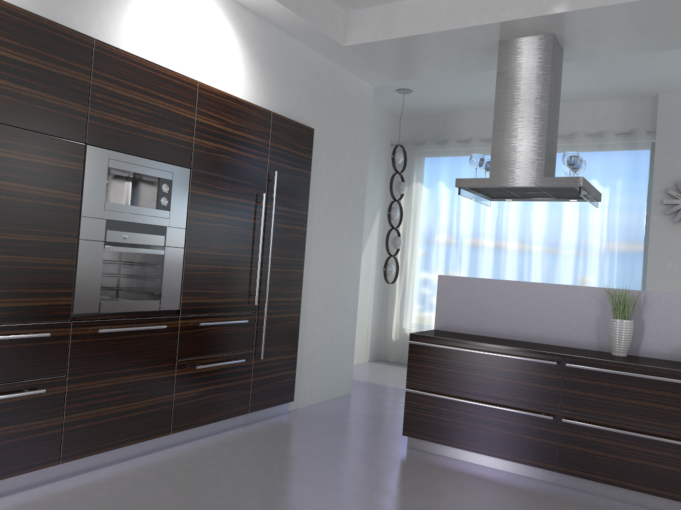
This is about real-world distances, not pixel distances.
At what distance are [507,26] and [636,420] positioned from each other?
2.89m

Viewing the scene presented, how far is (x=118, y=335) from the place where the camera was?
3.57 metres

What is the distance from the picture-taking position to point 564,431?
149 inches

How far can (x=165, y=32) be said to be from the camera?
382 centimetres

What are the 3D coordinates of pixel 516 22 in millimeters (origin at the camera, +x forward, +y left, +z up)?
(4346, -1296, 1713)

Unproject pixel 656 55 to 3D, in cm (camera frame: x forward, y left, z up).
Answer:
(553, -296, 187)

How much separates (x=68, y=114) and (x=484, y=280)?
122 inches

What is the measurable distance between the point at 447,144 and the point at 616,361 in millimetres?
4808

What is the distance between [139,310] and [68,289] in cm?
51

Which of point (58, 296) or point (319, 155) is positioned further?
point (319, 155)

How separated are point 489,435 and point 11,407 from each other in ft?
9.61

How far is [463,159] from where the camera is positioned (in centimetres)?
788

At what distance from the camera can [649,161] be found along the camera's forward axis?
6692 mm

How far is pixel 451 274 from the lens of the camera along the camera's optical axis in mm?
7847

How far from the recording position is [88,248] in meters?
3.36

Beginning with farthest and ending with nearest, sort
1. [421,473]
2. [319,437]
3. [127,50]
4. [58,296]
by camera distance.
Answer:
1. [319,437]
2. [421,473]
3. [127,50]
4. [58,296]

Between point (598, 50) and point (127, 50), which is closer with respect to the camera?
point (127, 50)

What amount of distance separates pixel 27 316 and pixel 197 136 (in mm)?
1613

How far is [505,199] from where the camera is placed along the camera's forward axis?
5402mm

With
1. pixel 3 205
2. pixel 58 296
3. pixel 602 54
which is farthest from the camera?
pixel 602 54

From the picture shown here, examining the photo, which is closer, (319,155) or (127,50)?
(127,50)

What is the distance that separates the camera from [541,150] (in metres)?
4.48

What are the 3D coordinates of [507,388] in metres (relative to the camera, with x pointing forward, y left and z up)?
(3.99, -1.13, -0.90)
